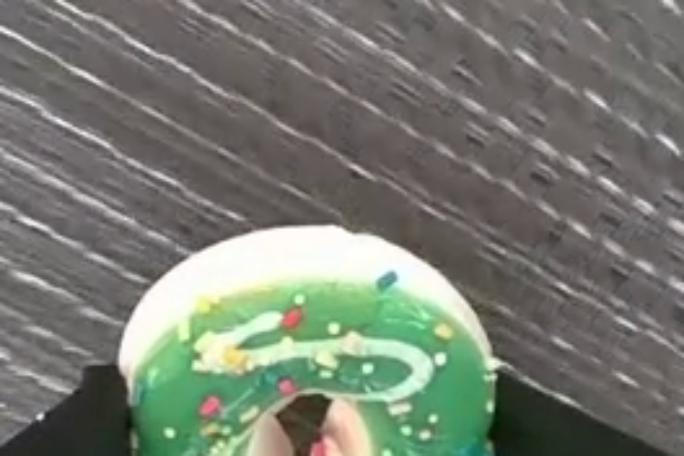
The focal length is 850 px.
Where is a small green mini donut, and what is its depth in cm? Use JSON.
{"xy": [301, 317], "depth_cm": 8.9}
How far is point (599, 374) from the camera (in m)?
0.11
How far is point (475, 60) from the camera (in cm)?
9.8
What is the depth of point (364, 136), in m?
0.10
